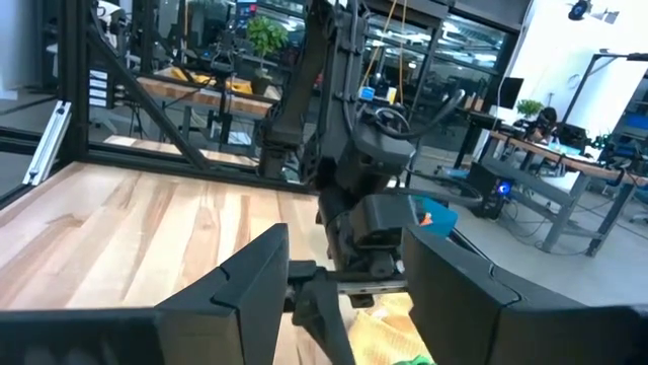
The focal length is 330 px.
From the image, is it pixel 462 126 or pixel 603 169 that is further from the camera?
pixel 462 126

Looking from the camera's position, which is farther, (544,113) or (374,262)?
(544,113)

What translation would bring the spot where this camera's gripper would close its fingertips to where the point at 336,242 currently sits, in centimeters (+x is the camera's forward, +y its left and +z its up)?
(21.0, -0.4, -4.1)

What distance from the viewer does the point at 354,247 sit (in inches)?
11.63

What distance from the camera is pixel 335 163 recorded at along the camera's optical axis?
37.3 cm

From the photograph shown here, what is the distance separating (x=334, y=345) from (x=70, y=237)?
1.145ft

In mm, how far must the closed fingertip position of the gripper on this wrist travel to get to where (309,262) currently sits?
168

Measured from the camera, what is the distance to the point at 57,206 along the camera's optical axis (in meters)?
0.443

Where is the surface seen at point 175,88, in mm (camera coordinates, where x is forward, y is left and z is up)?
(1548, 690, 437)

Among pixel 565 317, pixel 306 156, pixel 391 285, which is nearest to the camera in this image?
pixel 565 317

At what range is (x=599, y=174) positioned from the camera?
255.5 cm

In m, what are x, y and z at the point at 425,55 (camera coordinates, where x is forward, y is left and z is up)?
(4.768, -1.507, 1.832)

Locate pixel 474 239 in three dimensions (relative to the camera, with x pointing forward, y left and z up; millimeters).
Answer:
(2822, -1310, -500)

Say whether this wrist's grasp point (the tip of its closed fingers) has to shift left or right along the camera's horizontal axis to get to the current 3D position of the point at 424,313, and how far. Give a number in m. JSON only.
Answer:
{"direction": "right", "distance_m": 0.017}

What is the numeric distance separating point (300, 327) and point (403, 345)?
11.3 centimetres

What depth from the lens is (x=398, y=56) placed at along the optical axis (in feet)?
15.170

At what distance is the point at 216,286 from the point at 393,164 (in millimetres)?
258

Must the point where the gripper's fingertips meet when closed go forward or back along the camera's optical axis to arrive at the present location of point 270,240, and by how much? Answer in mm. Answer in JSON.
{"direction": "back", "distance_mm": 19}

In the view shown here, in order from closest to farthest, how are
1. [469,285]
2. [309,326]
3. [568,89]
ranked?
[469,285] → [309,326] → [568,89]

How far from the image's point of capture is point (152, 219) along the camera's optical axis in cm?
47.1

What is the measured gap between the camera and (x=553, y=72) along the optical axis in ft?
14.759

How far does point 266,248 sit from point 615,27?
19.082ft

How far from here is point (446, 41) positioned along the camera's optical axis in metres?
4.837

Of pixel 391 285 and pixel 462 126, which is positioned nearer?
pixel 391 285

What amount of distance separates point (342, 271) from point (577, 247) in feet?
12.568

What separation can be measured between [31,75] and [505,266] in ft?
16.627

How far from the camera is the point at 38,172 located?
0.491m
